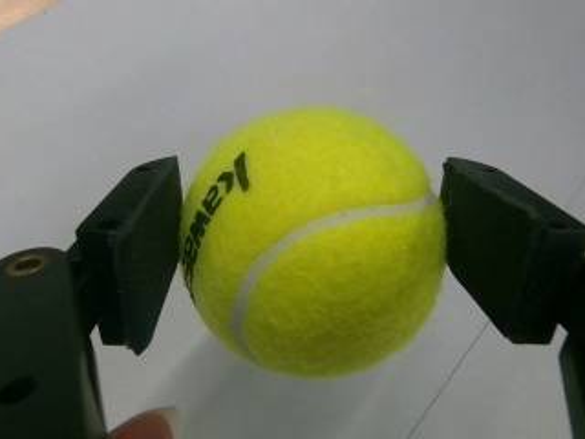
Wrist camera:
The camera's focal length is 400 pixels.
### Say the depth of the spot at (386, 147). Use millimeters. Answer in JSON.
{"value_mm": 76}

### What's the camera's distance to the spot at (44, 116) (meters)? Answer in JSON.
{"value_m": 0.205}

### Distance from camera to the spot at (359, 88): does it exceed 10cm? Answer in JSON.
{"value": true}

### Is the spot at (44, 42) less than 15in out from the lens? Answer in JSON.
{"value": true}

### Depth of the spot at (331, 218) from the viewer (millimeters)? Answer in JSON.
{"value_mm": 65}

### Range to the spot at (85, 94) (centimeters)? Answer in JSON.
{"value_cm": 21.3}

